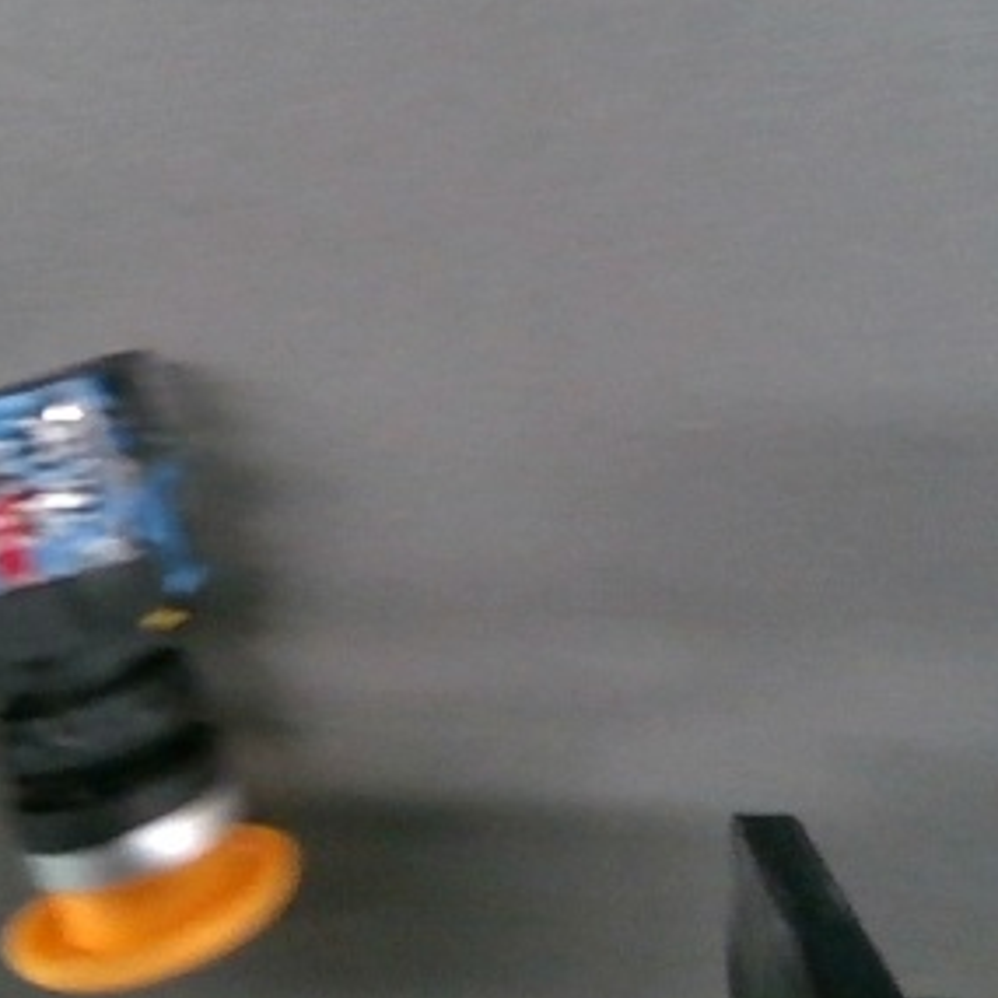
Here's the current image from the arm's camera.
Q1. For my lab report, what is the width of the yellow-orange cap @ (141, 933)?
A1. 1.3 centimetres

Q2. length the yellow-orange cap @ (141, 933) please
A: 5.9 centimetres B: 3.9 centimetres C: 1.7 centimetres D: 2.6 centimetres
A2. B

